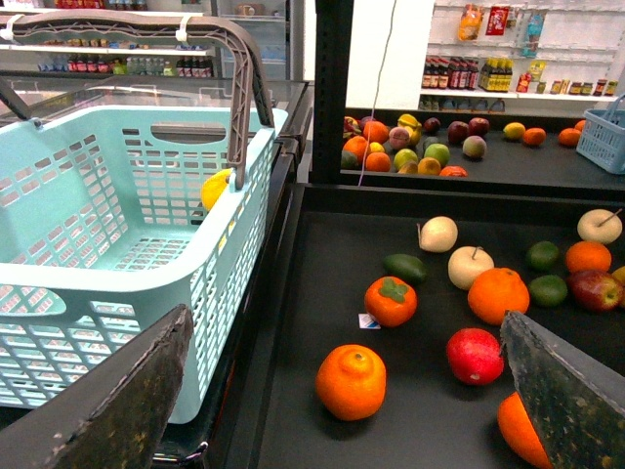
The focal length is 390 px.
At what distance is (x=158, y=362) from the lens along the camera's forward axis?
8.1 cm

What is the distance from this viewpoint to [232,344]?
42.6cm

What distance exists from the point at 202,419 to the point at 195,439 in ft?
0.060

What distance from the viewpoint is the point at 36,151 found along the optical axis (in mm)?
422

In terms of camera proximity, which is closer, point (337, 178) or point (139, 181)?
point (139, 181)

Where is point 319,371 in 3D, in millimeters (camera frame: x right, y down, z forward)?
(11, 174, 510)

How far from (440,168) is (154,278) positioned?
1125mm

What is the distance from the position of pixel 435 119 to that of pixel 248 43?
1514 millimetres

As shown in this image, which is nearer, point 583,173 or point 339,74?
point 339,74

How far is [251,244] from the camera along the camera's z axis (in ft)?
1.500

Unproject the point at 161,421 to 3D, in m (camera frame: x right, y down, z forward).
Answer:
(-0.033, 0.040, 0.084)

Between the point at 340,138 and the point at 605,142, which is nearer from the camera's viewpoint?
the point at 340,138

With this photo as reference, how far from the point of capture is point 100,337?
0.846 ft

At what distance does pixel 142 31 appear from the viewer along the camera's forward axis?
30.3 centimetres

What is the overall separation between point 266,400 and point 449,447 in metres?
0.236

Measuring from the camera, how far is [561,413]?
0.263 ft

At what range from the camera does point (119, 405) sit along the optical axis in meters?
0.068

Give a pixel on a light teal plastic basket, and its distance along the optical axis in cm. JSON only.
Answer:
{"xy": [116, 283], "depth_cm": 19.8}
